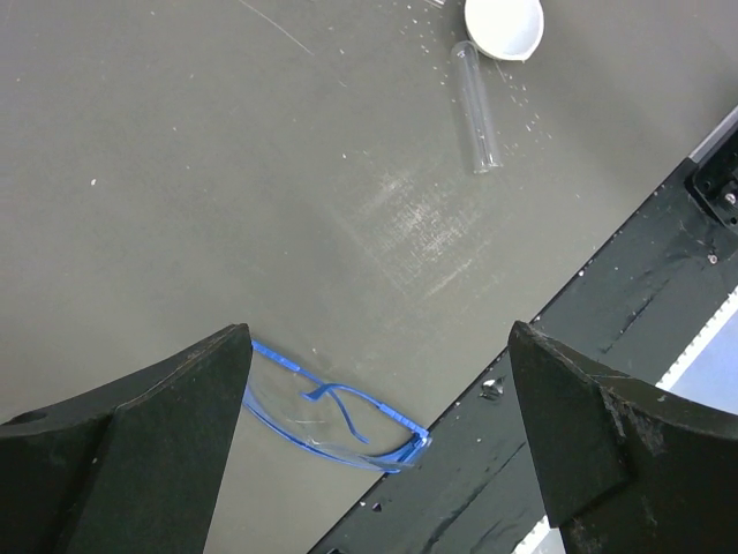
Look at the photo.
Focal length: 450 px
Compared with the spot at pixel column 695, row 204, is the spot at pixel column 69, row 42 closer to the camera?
yes
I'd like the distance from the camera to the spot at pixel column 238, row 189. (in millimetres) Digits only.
314
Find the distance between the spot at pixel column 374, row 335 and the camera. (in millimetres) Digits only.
330
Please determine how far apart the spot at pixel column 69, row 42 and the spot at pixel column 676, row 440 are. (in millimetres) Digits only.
381
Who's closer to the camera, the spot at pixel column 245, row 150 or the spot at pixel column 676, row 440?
spot at pixel column 676, row 440
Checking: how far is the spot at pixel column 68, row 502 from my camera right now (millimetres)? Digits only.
65
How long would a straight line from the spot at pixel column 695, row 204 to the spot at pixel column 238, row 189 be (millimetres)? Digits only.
385
